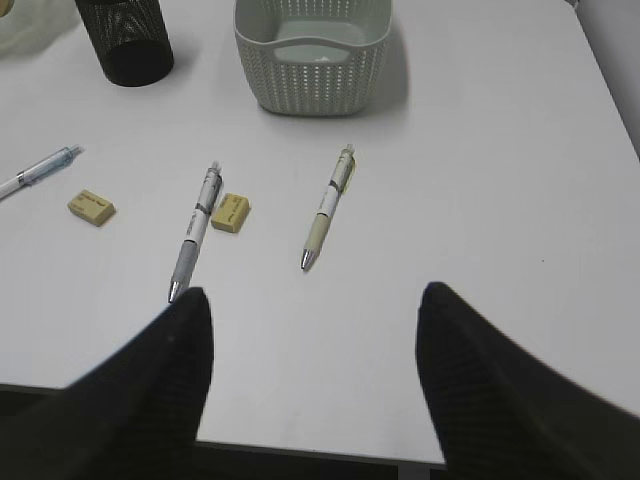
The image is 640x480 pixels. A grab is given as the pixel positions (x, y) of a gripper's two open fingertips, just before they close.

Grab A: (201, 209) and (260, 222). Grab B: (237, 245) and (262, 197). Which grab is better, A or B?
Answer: A

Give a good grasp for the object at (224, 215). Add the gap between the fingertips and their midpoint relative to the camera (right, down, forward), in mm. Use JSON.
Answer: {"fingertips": [[208, 208], [254, 222]], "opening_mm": 44, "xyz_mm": [-78, -5, 421]}

